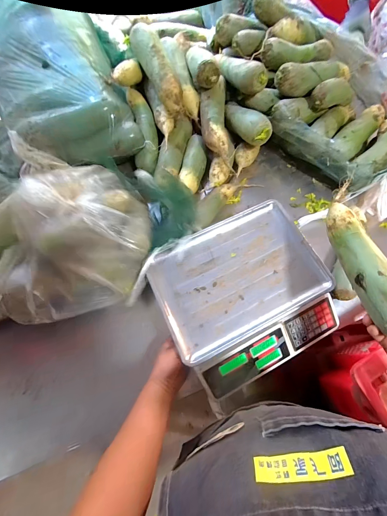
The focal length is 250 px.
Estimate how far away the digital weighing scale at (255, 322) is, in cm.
52.1
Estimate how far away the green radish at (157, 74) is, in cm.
61.5
